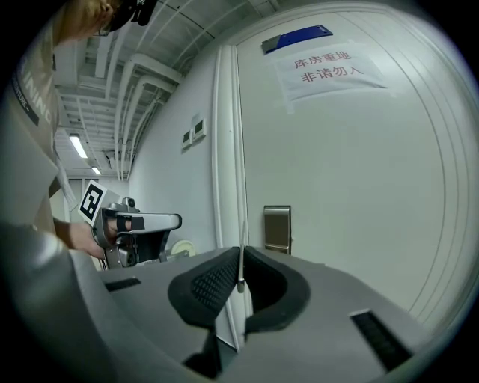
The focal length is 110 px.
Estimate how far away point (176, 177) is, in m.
0.606
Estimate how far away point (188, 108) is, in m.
0.563
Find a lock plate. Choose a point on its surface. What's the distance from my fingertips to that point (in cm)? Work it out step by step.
Where the fingertips would meet: at (233, 244), depth: about 10.7 cm
Lock plate: at (277, 227), depth: about 27.0 cm
Forward = object depth - fingertip depth = 27.0 - 10.7 = 16.3 cm
Right of the fingertips: about 9.9 cm
Down from the fingertips: about 3.9 cm
Total distance = sqrt(forward^2 + right^2 + down^2) = sqrt(16.3^2 + 9.9^2 + 3.9^2) = 19.5 cm
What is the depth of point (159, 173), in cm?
82.0
